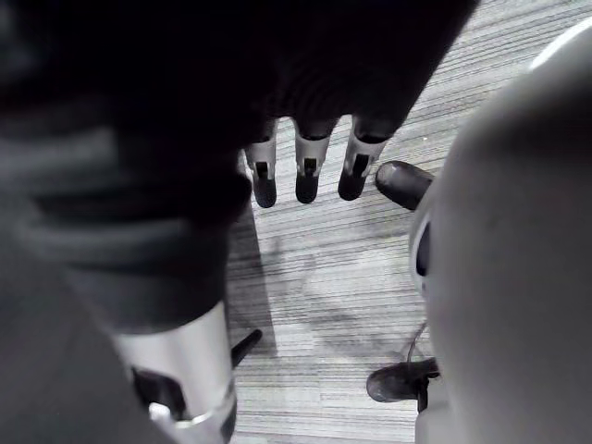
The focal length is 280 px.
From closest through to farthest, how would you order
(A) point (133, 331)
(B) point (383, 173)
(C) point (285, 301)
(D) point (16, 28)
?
(D) point (16, 28), (A) point (133, 331), (B) point (383, 173), (C) point (285, 301)

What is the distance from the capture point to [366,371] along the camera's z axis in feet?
1.907

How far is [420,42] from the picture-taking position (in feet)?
0.204

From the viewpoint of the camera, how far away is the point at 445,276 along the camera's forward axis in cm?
11.8

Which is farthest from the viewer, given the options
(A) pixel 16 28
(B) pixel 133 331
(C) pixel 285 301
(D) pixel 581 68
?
(C) pixel 285 301

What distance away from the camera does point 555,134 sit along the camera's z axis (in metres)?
0.121

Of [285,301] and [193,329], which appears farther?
[285,301]

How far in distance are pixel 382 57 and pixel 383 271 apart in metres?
0.522

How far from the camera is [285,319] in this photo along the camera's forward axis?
620 millimetres

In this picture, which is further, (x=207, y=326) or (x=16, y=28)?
(x=207, y=326)

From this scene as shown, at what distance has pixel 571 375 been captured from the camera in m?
0.070

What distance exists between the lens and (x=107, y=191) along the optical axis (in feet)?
0.158

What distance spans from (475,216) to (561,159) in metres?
0.030

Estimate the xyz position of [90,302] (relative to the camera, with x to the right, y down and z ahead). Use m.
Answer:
(-0.044, 0.016, 0.062)

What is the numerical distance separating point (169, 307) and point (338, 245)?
512mm

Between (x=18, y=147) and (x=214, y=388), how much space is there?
0.226 ft

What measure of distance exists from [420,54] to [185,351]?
97mm

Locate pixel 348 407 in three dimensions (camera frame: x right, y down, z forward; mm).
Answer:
(129, 377, 602)

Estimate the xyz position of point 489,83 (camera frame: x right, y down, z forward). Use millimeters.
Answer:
(332, -246, 458)

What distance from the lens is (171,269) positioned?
6.6 centimetres

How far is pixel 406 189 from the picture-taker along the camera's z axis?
1.640 feet

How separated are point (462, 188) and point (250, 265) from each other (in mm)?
522

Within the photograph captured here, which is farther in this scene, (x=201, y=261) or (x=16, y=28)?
(x=201, y=261)
